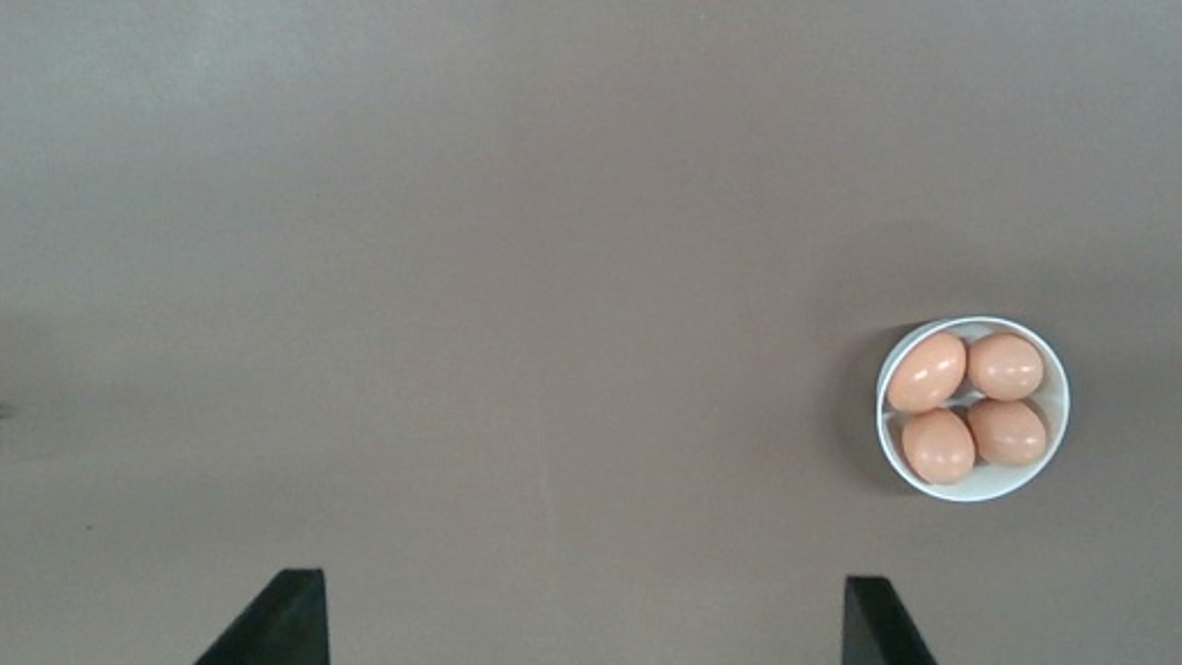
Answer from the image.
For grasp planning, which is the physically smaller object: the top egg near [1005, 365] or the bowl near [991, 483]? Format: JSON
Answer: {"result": "top egg"}
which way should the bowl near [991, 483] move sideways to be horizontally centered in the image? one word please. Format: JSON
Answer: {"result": "left"}
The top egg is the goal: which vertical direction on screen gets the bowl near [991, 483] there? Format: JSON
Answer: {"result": "up"}
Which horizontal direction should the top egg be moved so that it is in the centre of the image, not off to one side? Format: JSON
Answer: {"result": "left"}
